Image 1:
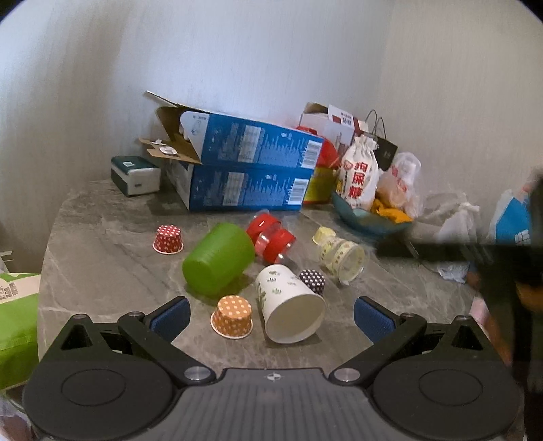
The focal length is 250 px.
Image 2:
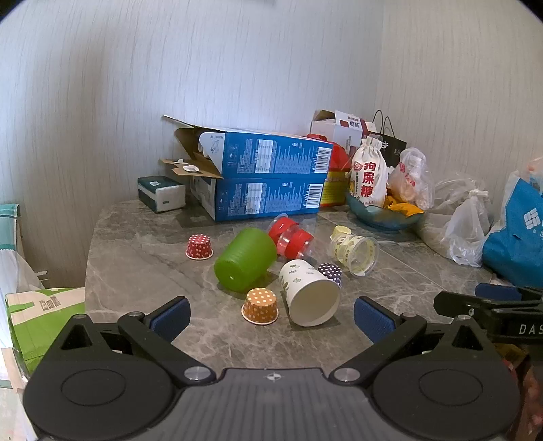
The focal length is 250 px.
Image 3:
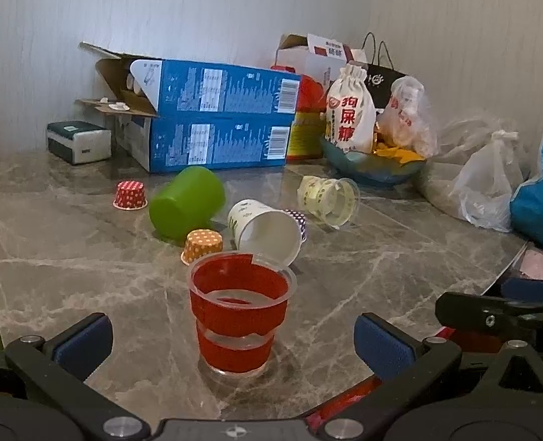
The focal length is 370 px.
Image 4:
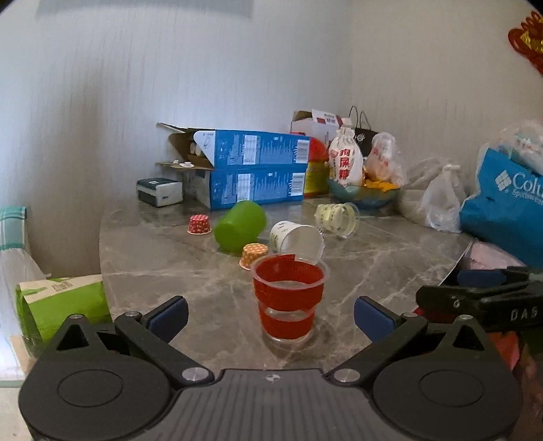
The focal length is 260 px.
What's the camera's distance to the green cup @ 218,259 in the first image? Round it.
Estimated at 0.30 m.
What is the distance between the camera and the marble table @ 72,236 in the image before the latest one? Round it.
Maybe 0.41 m.
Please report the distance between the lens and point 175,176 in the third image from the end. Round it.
Maybe 0.70 m.
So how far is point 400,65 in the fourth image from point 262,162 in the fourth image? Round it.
roughly 0.90 m
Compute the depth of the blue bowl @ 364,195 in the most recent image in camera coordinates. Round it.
About 0.71 m.
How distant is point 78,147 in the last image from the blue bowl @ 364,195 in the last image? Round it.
Looks like 0.87 m.
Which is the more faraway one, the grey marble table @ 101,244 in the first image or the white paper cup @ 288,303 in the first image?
Farther: the grey marble table
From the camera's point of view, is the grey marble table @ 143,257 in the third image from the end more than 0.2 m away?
yes
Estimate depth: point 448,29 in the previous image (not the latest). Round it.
The depth is 0.97 m.
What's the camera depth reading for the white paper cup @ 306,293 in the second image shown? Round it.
About 0.30 m.
